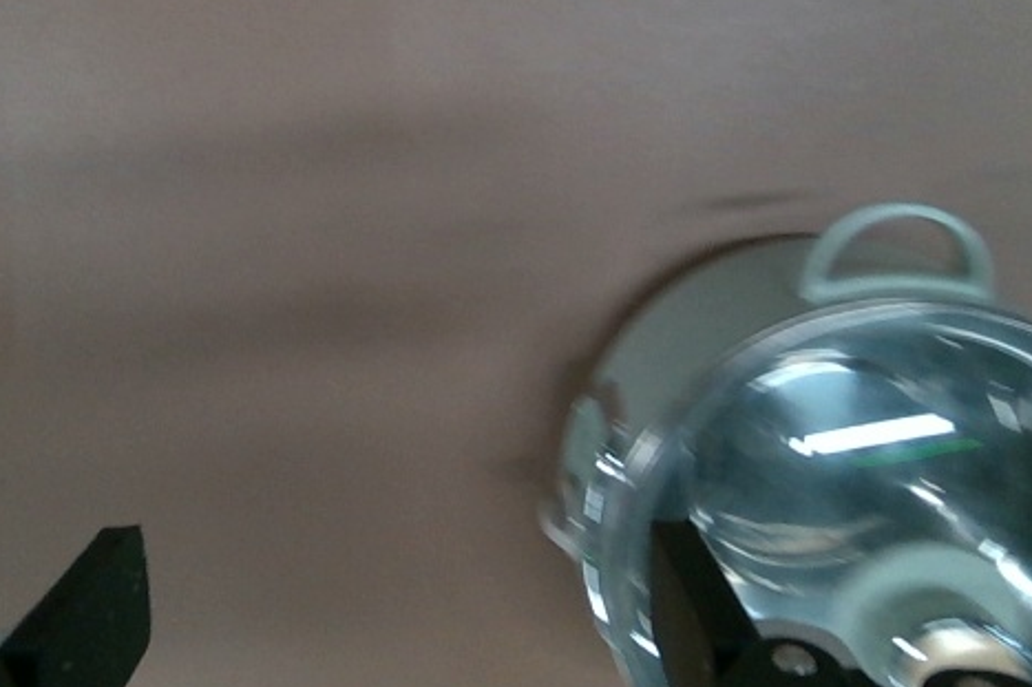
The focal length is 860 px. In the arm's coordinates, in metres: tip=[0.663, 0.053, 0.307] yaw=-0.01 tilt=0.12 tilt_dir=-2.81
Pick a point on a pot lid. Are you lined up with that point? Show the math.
Pot lid: at (893, 467)
Going straight down, the gripper lands at: (493, 246)
Offset right in the image ≈ 0.202 m
Offset up in the image ≈ -0.103 m
Image right, in the arm's axes = (cos(yaw), sin(yaw)) = (cos(-0.01), sin(-0.01)) = (1.000, -0.010)
Image up, in the arm's axes = (-sin(yaw), cos(yaw)) = (0.010, 1.000)
Move = offset right × image right + offset up × image up = 0.202 × (1.000, -0.010) + (-0.103) × (0.010, 1.000) = (0.201, -0.105) m
Goal = tip + move = (0.663, 0.053) + (0.201, -0.105) = (0.864, -0.052) m
Length of the move = √(0.201² + (-0.105)²) = 0.227 m
Lined up (within 0.02 m)? 0.227 ≥ 0.02, so no
